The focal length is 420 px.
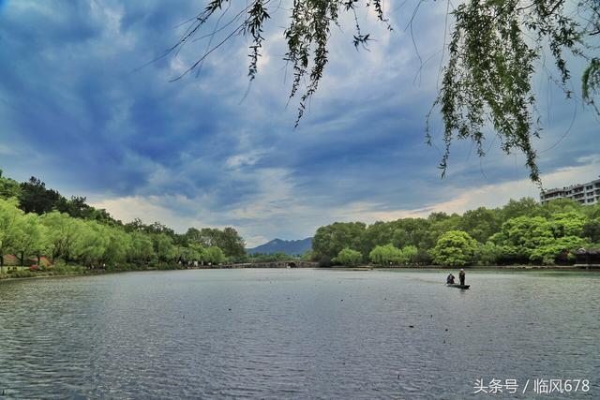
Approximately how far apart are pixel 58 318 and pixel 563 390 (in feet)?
79.6

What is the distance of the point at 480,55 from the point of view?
4.51 meters

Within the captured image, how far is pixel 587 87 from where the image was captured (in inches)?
157

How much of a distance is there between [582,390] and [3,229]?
209 ft

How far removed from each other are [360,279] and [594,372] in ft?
200

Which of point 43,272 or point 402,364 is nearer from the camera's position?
point 402,364

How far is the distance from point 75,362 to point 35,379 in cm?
201

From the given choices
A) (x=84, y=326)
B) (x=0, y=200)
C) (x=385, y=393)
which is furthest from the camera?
(x=0, y=200)

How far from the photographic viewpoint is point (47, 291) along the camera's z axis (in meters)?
39.1

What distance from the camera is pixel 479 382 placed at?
12438 mm

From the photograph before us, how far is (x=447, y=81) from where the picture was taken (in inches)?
189

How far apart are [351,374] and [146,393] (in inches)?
240

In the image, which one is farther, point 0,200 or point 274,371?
point 0,200

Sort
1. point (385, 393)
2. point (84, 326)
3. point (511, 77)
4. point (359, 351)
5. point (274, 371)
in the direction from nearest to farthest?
point (511, 77) < point (385, 393) < point (274, 371) < point (359, 351) < point (84, 326)

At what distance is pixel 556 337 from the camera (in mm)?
18516

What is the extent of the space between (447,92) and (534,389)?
35.3 feet

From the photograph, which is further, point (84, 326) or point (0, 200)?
point (0, 200)

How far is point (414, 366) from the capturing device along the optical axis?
14.1 m

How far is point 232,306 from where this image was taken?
31.2 m

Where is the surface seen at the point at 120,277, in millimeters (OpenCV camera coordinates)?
(-30570, 13250, 71938)

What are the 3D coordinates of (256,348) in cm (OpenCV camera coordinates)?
(-174, 595, 1686)

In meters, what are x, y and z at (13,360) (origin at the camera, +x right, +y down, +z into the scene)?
(-9.75, 5.46, 14.38)

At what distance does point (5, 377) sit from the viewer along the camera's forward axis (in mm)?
12461
